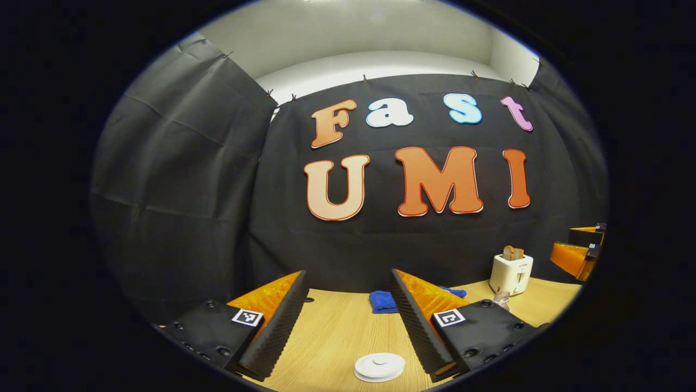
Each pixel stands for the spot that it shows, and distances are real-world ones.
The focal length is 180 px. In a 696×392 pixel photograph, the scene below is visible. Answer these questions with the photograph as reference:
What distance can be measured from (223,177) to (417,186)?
900 mm

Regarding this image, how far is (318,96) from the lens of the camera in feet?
3.388

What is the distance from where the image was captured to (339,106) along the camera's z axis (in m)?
0.935

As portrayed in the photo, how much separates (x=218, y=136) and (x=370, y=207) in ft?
2.841

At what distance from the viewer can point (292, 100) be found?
3.635ft

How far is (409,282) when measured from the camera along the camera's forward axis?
119 millimetres

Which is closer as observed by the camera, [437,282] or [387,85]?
[437,282]

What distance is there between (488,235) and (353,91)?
1.185m

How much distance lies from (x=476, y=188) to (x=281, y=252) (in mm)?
991

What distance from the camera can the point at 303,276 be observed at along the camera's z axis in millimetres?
136

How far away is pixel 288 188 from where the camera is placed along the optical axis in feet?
2.970

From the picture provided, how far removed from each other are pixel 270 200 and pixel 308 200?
0.744 feet

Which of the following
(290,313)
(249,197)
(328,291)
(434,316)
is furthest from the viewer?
(249,197)

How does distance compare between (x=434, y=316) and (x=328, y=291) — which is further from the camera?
(x=328, y=291)

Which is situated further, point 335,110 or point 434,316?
point 335,110

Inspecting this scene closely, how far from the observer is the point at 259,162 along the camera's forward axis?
94.4 centimetres

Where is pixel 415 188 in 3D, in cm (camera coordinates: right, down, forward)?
(27.9, -4.9, 68.8)

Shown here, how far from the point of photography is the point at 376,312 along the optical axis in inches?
19.81

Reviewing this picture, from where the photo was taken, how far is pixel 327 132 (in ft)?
2.995

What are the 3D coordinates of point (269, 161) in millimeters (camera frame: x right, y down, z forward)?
(-467, -248, 935)

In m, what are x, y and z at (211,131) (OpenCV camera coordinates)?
(-0.689, -0.384, 0.607)

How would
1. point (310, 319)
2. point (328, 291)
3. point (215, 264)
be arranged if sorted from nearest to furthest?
point (310, 319), point (215, 264), point (328, 291)

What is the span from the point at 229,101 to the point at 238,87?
19.6 cm
